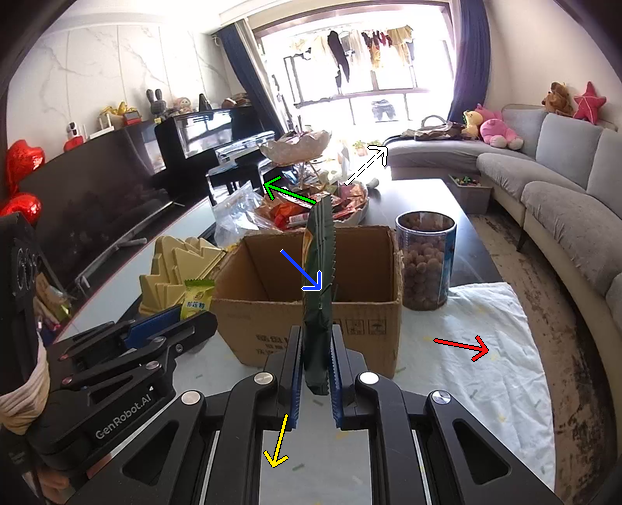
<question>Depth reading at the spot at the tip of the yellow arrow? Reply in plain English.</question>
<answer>Estimated at 0.7 ft.</answer>
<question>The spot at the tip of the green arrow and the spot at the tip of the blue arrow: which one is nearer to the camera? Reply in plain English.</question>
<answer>It looks like the spot at the tip of the blue arrow is nearer.</answer>
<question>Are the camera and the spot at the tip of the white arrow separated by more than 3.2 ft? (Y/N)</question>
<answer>Y</answer>
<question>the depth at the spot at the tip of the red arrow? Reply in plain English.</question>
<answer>Approximately 0.9 ft.</answer>
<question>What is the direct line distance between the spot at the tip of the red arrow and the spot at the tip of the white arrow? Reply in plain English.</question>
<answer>Somewhere around 6.2 ft.</answer>
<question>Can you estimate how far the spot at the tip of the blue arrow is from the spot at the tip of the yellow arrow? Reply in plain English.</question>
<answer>0.9 ft</answer>
